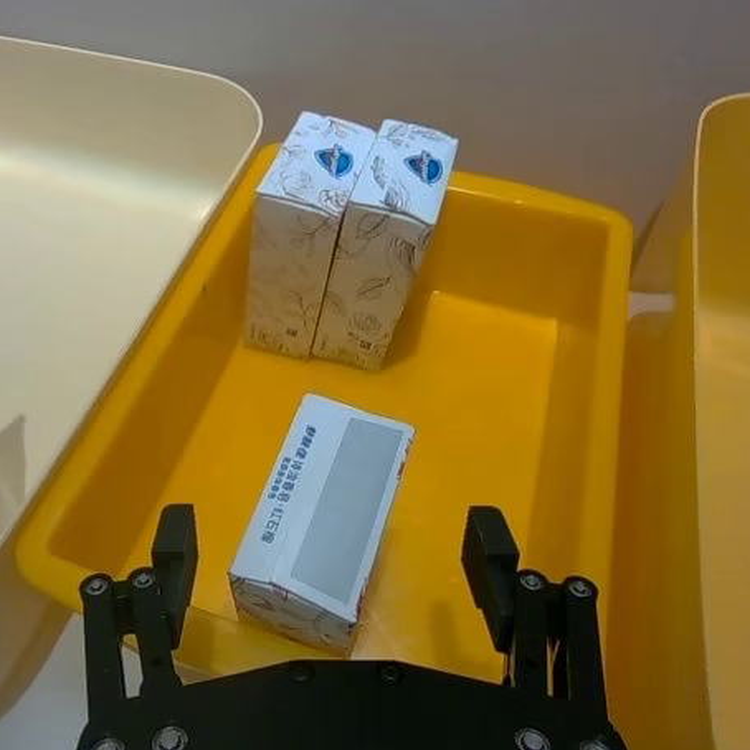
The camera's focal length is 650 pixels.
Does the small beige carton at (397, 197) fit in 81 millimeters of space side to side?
yes
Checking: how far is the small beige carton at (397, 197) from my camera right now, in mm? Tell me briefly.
The estimated depth of the small beige carton at (397, 197) from the camera is 251 millimeters.
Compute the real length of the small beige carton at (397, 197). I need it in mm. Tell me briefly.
The estimated length of the small beige carton at (397, 197) is 112 millimeters.
